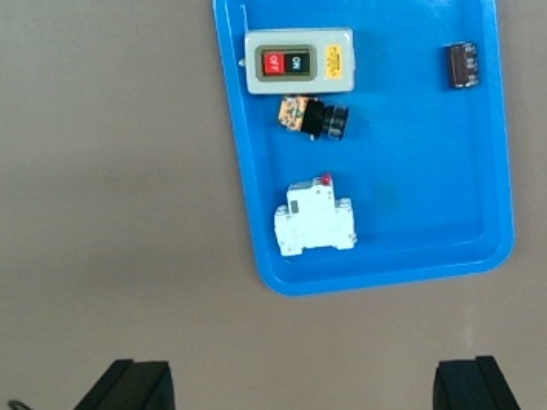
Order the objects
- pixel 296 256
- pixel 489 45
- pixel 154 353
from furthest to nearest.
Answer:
pixel 154 353
pixel 296 256
pixel 489 45

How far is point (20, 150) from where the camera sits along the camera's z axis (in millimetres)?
648

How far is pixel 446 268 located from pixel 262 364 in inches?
9.20

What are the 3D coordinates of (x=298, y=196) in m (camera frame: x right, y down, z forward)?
(0.025, -0.009, 0.594)

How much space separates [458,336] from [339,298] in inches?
5.49

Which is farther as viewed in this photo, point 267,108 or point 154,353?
point 154,353

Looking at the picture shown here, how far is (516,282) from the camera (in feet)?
2.062

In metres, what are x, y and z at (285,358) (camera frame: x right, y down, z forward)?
(0.015, 0.170, 0.682)

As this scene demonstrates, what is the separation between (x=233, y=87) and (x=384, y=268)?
24.1 cm

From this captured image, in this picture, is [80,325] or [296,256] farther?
[80,325]

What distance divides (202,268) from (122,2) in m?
0.286

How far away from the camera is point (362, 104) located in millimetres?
595

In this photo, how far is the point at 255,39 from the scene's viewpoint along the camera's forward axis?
1.764 ft

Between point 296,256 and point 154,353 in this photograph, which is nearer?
point 296,256

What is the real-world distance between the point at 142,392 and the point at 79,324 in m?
0.539

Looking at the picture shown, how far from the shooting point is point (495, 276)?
24.78 inches

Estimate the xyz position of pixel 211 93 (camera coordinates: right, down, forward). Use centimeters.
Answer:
(-6.1, -11.3, 60.8)

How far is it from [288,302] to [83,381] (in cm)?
25.4

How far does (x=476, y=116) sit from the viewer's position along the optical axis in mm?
578

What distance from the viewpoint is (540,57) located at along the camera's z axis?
56.1 cm

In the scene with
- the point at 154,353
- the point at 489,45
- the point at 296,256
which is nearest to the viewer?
the point at 489,45

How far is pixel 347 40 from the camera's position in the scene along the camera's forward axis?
0.533m

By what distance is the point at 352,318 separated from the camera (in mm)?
660
